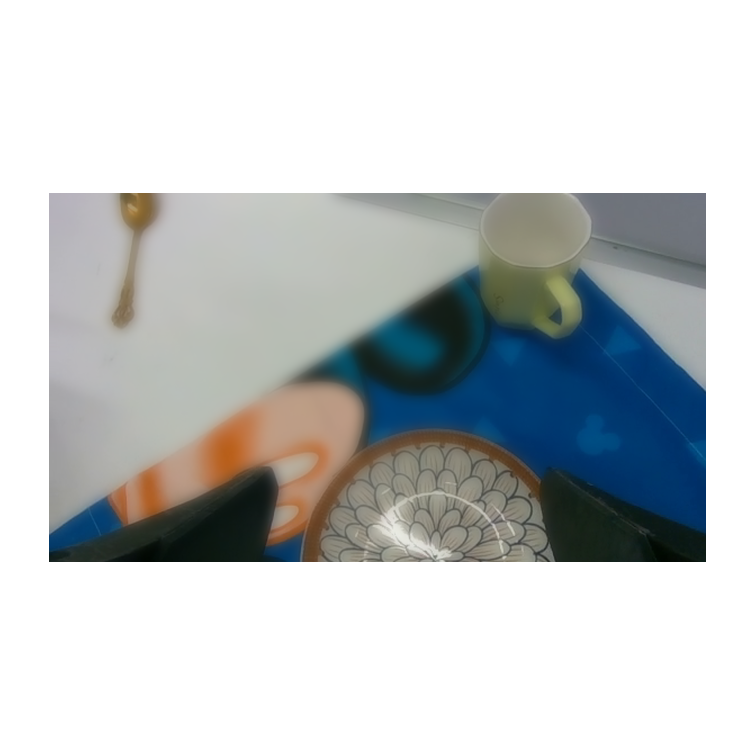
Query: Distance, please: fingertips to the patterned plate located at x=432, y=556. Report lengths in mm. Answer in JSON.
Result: {"answer_mm": 231}
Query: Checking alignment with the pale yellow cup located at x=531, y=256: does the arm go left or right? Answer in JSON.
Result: {"answer": "right"}
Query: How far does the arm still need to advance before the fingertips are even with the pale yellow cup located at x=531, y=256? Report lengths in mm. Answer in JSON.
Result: {"answer_mm": 253}
